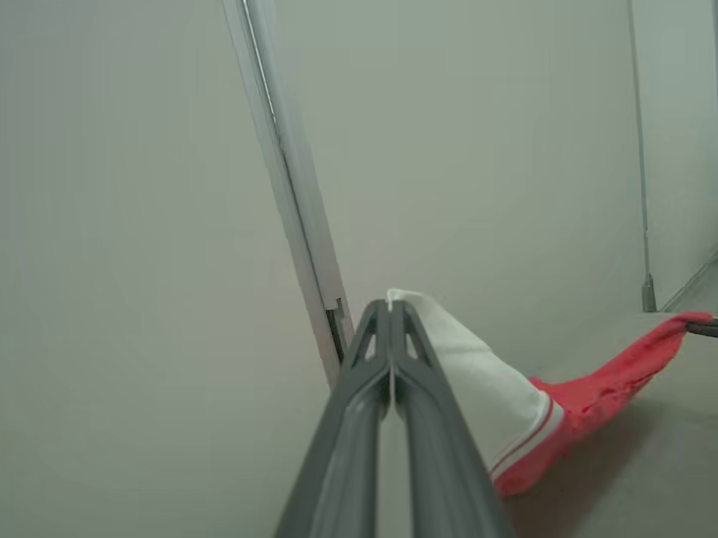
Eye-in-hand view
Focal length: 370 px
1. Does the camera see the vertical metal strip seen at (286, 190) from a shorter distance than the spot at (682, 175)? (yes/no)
yes
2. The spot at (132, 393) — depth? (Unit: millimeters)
about 470 mm
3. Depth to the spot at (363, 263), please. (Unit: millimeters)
about 600 mm
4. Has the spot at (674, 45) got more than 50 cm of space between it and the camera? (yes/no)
yes
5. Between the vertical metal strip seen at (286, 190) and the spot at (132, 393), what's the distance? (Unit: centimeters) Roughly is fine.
about 34 cm
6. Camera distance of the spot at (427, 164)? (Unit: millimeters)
about 648 mm
